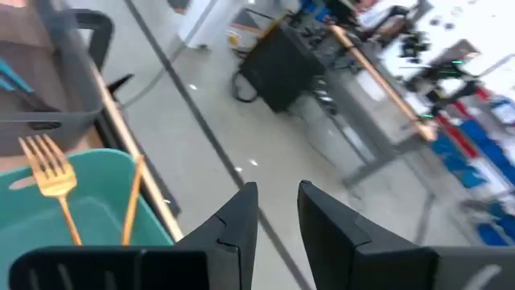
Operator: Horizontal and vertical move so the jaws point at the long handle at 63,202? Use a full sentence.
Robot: Aligning the claw with the long handle at 63,202 in the end effector's frame takes 17.8cm to the left and 6.9cm down.
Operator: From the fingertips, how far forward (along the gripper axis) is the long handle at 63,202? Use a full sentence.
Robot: The forward offset of the long handle at 63,202 from the gripper's fingertips along the tool axis is 9.7cm.
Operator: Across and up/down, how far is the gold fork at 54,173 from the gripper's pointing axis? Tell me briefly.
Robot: Go 18.2cm to the left and 4.3cm down.
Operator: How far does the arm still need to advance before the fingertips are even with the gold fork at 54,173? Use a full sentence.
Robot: For the fingertips to be even with the gold fork at 54,173, the arm must advance 10.2cm.
